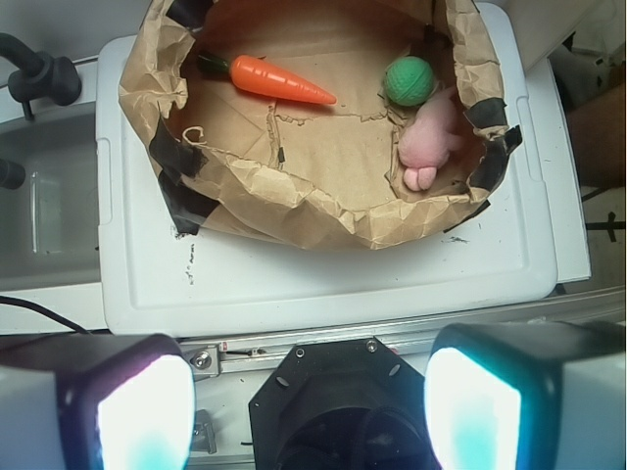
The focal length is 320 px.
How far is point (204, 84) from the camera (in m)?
0.298
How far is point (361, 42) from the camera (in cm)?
29.9
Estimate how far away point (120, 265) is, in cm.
29.1
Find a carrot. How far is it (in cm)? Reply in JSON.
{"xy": [278, 78], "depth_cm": 28.1}
